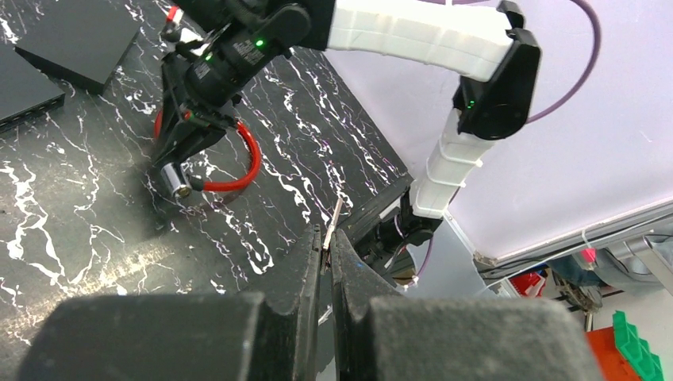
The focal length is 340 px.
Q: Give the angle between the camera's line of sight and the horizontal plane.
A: 41°.
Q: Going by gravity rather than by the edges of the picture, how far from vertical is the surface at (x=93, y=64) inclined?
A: 88°.
